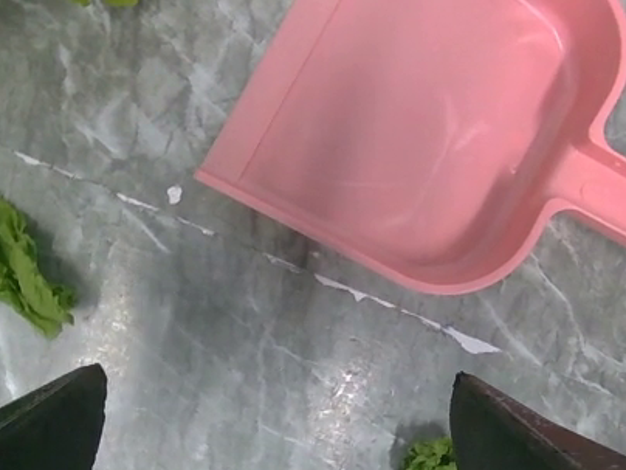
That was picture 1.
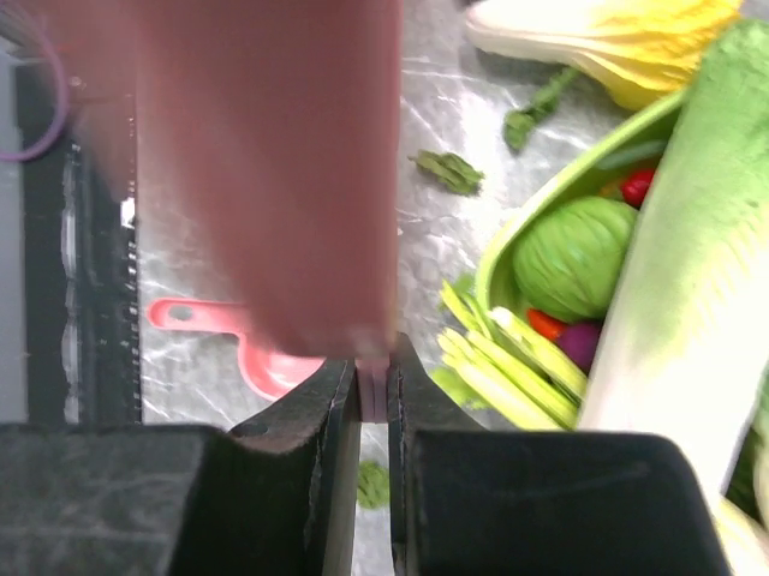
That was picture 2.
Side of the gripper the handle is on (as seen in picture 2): left
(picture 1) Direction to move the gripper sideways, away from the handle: left.
